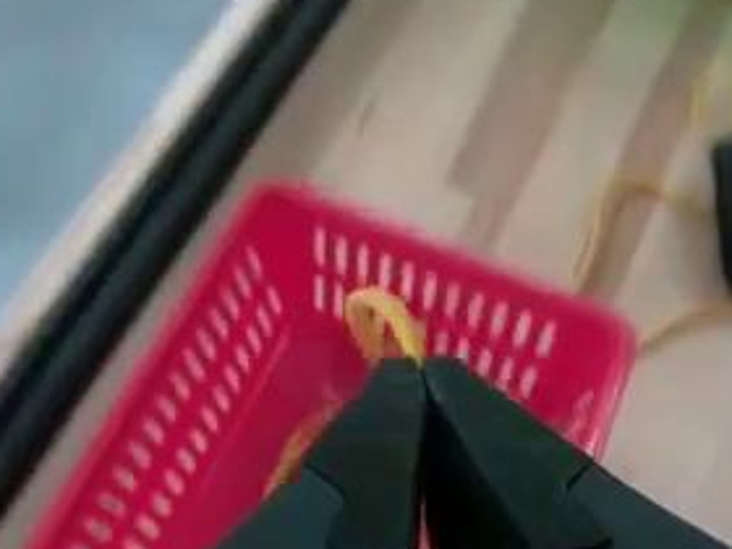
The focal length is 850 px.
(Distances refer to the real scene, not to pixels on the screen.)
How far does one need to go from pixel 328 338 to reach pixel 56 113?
1.282 meters

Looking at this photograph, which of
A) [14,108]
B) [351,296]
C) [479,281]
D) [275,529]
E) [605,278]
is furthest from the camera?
[14,108]

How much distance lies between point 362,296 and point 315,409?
0.040 meters

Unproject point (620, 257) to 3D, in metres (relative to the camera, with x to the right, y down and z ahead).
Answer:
(0.087, -0.006, 0.292)

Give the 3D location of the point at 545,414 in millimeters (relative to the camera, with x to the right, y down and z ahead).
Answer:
(53, 41, 253)

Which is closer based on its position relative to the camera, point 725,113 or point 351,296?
point 351,296

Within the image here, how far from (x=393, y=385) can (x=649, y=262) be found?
0.218 meters

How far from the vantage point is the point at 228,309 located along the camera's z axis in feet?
0.808

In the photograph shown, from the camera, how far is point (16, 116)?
4.655 ft

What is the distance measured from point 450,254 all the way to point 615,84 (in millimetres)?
136

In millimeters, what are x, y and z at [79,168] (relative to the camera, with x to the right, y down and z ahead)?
(-467, -173, 1364)

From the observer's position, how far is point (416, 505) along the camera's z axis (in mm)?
70

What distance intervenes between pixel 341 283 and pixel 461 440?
0.179m

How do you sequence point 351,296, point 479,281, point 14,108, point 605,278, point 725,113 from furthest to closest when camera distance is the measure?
point 14,108
point 725,113
point 605,278
point 351,296
point 479,281

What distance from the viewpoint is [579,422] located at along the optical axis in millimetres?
225

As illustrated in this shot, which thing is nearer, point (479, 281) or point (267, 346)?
point (479, 281)

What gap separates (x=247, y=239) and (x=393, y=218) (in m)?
0.075

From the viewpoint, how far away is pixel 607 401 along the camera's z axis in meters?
0.214

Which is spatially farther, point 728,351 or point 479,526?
point 728,351

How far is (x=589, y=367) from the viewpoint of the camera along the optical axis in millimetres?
230

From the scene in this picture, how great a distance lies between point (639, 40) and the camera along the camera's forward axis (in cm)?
33.4

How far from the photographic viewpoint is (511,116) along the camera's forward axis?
1.051 ft

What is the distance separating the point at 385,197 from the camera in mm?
306
